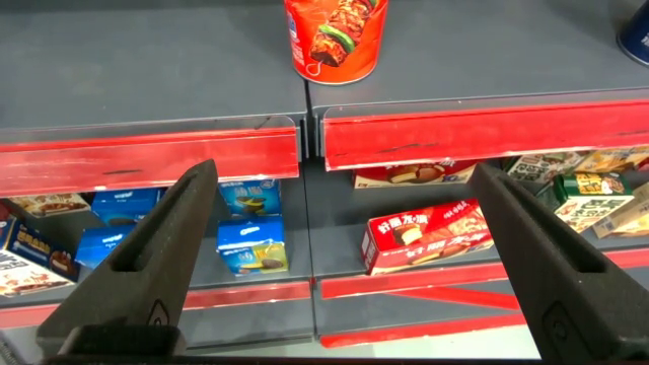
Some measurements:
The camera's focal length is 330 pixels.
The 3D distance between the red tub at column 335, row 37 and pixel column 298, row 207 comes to 46.4cm.
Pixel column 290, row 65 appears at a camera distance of 27.6cm.
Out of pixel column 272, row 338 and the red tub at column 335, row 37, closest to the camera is the red tub at column 335, row 37.
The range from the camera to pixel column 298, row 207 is 67.0cm.
